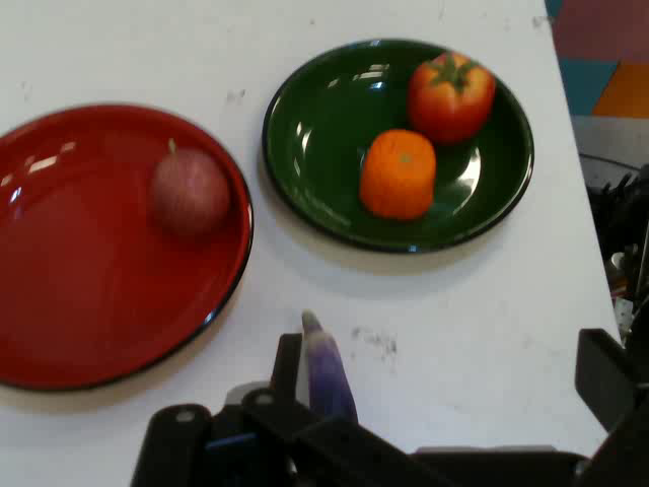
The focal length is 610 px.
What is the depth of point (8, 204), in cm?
50.0
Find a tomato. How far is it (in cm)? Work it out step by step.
Location: (450, 94)
Endpoints: (413, 75), (485, 121)
Span in the image = √((485 − 413)² + (121 − 75)²) = 85 px
Actual span ≈ 7.1 cm
Distance = focal length × actual span ÷ span in the image = 610 × 7.1 ÷ 85 = 51.0 cm
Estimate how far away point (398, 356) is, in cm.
44.5
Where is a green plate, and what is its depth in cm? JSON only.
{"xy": [325, 132], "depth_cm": 54.8}
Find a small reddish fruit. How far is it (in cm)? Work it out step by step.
Location: (188, 192)
Endpoints: (191, 148), (191, 235)
Span in the image = 235 − 148 = 87 px
Actual span ≈ 6.8 cm
Distance = focal length × actual span ÷ span in the image = 610 × 6.8 ÷ 87 = 47.7 cm
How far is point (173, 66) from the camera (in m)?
0.591
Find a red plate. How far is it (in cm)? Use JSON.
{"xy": [61, 303], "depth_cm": 46.1}
